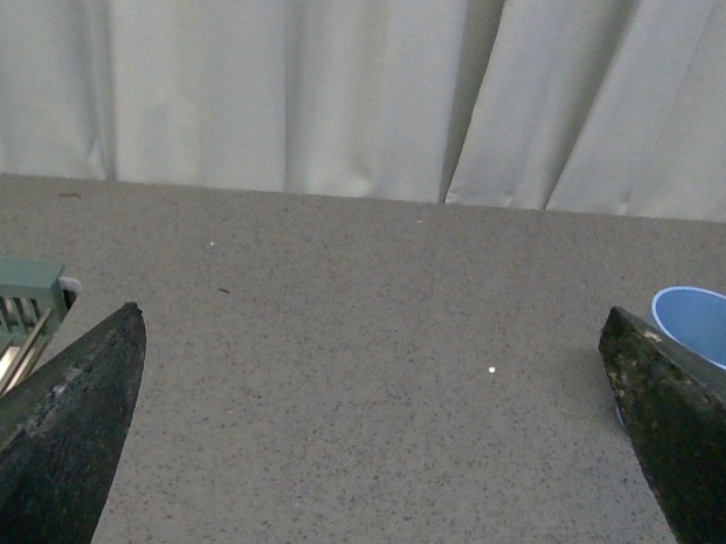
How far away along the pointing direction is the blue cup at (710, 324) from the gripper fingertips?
Approx. 22.8 centimeters

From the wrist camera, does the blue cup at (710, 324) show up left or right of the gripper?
Right

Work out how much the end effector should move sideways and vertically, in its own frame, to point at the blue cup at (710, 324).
Right 27.8 centimeters, down 19.5 centimeters

